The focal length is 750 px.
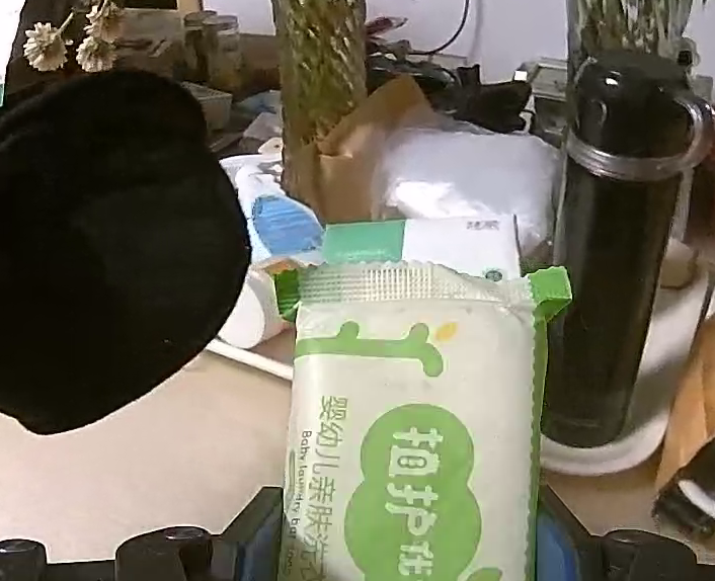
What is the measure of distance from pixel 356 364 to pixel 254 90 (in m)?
1.156

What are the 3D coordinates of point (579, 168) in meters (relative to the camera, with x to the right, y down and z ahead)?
(0.115, -0.064, 0.382)

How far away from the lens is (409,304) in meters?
0.139

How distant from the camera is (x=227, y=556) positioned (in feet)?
0.325

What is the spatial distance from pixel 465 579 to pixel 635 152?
11.40 inches

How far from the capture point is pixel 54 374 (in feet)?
0.908

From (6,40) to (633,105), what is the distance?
0.591m

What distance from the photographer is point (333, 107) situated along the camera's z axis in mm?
649

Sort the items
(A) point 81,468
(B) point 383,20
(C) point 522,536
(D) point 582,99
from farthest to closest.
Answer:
(B) point 383,20 > (A) point 81,468 > (D) point 582,99 > (C) point 522,536

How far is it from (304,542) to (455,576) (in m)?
0.025

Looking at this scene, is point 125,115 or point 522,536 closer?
point 522,536

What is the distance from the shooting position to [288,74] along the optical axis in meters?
0.645

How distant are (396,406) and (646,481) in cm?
37.2

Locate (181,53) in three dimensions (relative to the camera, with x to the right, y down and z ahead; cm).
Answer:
(-30.0, -40.1, 122.2)

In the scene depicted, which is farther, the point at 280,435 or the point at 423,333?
the point at 280,435

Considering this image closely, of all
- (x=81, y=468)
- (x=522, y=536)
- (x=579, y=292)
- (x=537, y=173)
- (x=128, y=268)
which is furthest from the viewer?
(x=537, y=173)

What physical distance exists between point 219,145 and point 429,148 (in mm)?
518

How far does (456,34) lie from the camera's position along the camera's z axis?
1125 mm

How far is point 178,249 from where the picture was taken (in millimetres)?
286

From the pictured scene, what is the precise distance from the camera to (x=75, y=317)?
0.899ft

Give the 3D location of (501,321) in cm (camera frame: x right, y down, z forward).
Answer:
(2.6, 0.6, 13.7)

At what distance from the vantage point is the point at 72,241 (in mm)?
273

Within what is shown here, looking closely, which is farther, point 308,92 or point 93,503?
point 308,92
